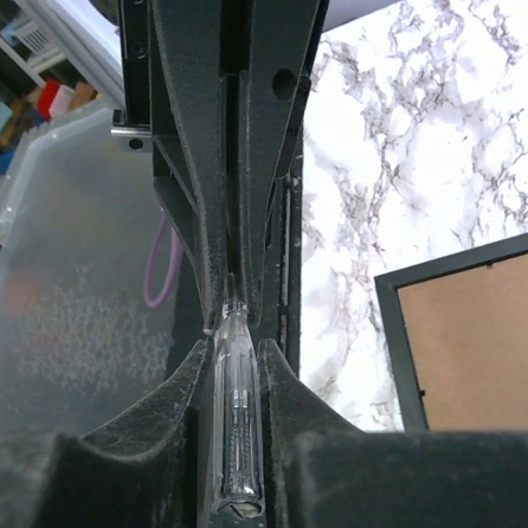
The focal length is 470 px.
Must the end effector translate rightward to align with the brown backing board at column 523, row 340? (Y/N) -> Y.
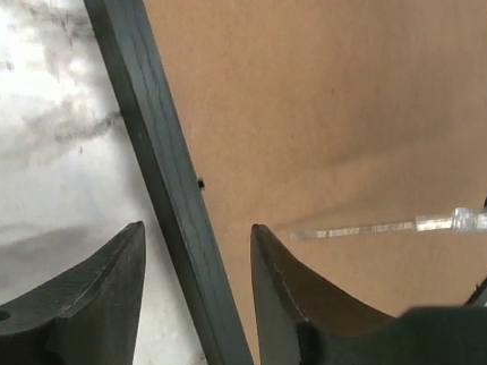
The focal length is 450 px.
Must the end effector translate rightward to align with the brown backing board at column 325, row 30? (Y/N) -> Y.
